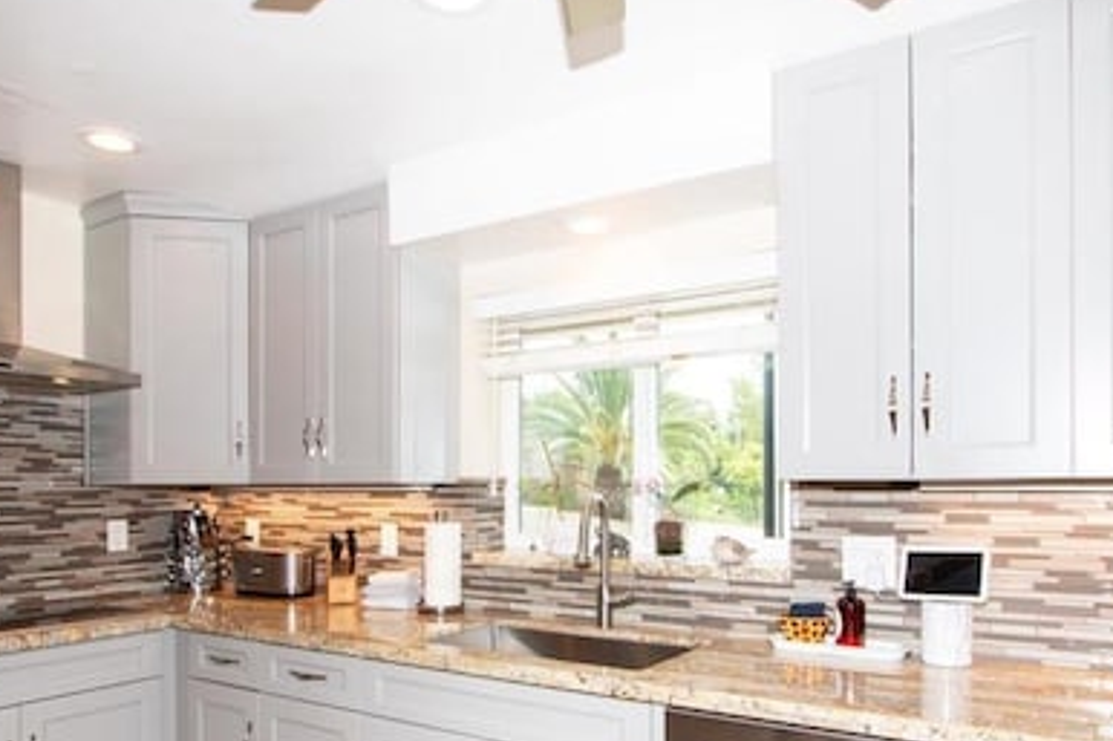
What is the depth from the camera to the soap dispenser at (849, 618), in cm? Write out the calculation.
Edges: (850, 582), (850, 647)
True size across the line of sight ≈ 16.5 cm
Size in the image = 647 − 582 = 65 px
Focal length ≈ 840 px
Distance = focal length × true size / size in the image = 840 × 16.5 / 65 = 213.2 cm
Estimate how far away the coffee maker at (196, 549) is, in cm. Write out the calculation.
Edges: (196, 504), (196, 593)
True size across the line of sight ≈ 38.2 cm
Size in the image = 593 − 504 = 89 px
Distance = focal length × true size / size in the image = 840 × 38.2 / 89 = 360.5 cm
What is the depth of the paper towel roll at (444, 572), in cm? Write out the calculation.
Edges: (442, 520), (442, 612)
True size across the line of sight ≈ 31.3 cm
Size in the image = 612 − 520 = 92 px
Distance = focal length × true size / size in the image = 840 × 31.3 / 92 = 285.8 cm
